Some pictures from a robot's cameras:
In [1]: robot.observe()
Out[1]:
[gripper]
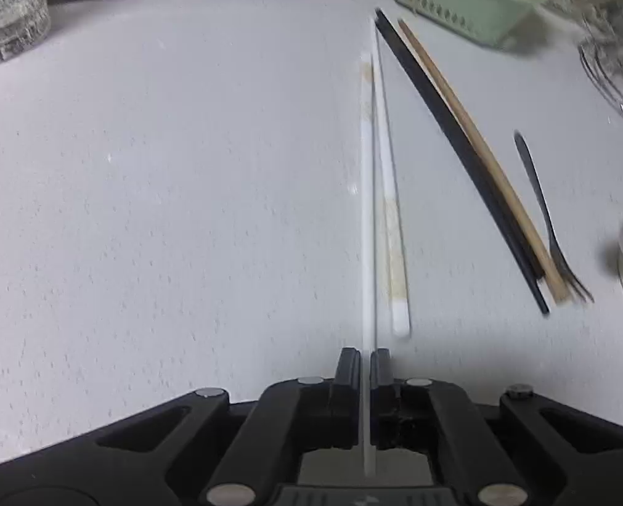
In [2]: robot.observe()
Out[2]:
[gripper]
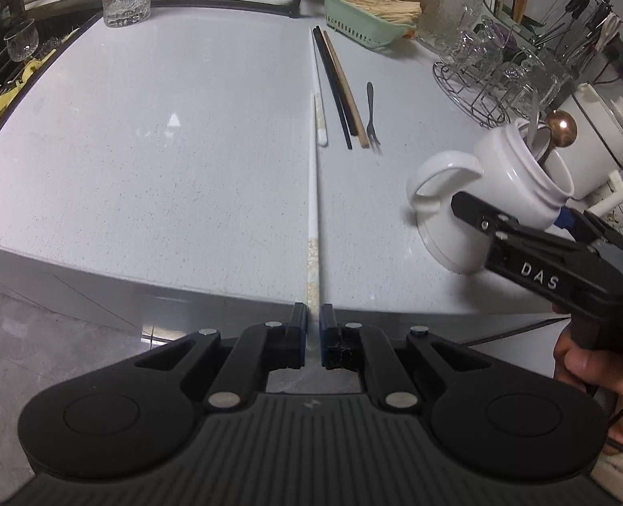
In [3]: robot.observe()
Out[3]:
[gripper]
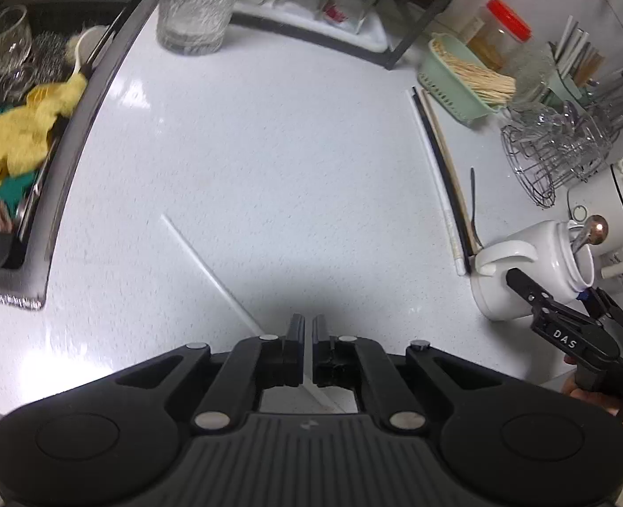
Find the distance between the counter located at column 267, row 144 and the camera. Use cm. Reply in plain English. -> It's roughly 28.3 cm from the lens.
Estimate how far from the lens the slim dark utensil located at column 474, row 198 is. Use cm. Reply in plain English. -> Its depth is about 38.5 cm.
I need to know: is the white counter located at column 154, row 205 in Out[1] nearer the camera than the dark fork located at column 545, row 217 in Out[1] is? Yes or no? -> Yes.
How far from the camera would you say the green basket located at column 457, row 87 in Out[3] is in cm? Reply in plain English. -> Close to 37.2 cm.
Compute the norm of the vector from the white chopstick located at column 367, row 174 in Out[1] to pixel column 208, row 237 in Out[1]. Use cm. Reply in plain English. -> roughly 9.0 cm
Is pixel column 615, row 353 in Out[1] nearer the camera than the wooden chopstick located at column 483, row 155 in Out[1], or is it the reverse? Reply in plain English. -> Pixel column 615, row 353 in Out[1] sits closer.
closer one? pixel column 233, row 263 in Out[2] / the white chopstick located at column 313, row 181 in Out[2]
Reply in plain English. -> Pretty sure it's pixel column 233, row 263 in Out[2].
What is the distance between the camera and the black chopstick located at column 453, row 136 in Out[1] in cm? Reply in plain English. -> 26.4 cm, roughly.
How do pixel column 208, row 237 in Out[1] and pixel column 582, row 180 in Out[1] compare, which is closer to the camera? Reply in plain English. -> Looks like pixel column 208, row 237 in Out[1].
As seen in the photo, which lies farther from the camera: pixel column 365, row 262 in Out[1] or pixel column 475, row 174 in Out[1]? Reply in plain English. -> Pixel column 475, row 174 in Out[1] is the farther one.
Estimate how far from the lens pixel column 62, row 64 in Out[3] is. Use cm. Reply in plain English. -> About 26.4 cm.
